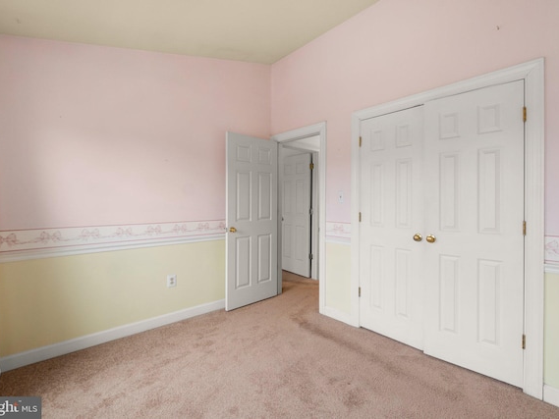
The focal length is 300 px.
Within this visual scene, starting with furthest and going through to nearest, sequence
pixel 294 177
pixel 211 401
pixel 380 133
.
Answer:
pixel 294 177, pixel 380 133, pixel 211 401

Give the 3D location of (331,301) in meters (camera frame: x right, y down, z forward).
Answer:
(0.54, 0.95, 3.03)

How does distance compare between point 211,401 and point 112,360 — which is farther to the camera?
point 112,360

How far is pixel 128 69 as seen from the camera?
8.92 ft

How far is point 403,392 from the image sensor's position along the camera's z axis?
1.86 meters

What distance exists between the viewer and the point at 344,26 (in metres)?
2.81

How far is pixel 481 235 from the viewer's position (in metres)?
2.00

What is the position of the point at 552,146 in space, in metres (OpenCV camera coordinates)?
(1.62, -0.37, 1.71)

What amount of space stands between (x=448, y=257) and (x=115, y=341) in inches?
112

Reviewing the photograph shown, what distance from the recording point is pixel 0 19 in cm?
210

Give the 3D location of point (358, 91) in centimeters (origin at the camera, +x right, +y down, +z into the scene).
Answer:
(73, -110, 273)

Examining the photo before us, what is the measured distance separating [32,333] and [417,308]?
9.87 feet

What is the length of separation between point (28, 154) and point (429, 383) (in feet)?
10.9

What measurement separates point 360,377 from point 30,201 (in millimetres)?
2750

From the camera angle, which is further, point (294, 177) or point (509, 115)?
point (294, 177)

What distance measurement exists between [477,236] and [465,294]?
1.41 ft

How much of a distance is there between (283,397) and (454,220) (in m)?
1.68

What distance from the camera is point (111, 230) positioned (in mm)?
2658

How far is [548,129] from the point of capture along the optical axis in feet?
5.64

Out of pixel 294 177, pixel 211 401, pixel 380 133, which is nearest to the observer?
pixel 211 401

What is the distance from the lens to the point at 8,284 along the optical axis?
2.24 m

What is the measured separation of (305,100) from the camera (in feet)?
10.7
